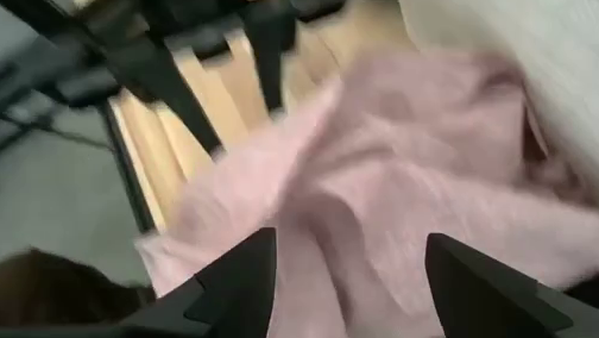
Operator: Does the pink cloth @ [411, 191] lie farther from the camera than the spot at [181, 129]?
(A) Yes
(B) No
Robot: (B)
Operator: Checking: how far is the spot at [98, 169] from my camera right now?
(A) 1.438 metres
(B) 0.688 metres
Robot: (A)
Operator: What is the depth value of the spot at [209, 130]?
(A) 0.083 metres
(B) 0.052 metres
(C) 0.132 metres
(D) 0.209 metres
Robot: (D)
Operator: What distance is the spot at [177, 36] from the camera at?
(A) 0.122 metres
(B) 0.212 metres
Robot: (B)
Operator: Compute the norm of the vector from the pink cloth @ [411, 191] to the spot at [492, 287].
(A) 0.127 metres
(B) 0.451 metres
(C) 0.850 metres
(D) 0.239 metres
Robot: (A)
